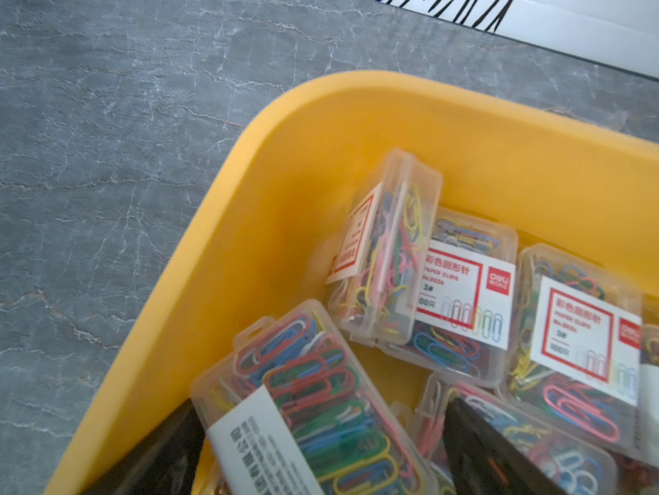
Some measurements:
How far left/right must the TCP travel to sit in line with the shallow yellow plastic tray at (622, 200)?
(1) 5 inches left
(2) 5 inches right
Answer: 2
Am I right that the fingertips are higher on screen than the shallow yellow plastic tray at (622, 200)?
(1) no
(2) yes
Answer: 1
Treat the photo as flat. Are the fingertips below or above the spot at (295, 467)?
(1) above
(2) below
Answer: 1
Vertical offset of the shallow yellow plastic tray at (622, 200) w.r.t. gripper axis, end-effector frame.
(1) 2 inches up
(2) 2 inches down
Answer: 1
